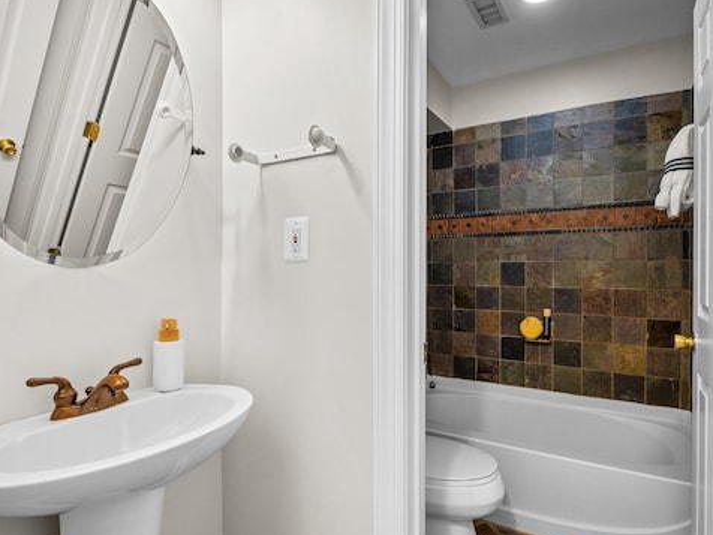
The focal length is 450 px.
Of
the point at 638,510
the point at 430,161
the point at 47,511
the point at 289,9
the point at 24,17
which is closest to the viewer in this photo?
the point at 47,511

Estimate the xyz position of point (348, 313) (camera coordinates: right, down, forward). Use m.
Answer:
(-0.02, 0.12, 1.16)

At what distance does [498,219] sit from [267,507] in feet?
6.69

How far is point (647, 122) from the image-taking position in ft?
7.41

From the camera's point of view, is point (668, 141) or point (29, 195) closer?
point (29, 195)

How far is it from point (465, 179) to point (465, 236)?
1.18 feet

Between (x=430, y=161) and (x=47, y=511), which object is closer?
(x=47, y=511)

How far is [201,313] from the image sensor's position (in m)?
1.35

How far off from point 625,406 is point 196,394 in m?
2.16

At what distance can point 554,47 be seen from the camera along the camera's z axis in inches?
92.3

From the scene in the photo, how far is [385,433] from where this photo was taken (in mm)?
1090

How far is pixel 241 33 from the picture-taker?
4.49 ft

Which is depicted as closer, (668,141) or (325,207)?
(325,207)

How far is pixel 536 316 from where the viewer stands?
2.55 metres

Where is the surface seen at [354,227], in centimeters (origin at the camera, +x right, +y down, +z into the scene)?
(0, -10, 115)

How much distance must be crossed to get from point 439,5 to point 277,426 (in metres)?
1.87

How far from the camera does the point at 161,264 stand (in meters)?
1.26

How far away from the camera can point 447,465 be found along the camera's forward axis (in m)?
1.63

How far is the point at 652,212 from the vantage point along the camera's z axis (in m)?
2.23

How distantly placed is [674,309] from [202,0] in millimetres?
2434

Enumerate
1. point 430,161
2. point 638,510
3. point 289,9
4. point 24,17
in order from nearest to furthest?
point 24,17 < point 289,9 < point 638,510 < point 430,161

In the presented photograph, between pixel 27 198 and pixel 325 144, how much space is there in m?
0.69

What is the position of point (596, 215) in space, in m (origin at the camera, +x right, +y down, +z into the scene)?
(1.30, -0.28, 2.38)
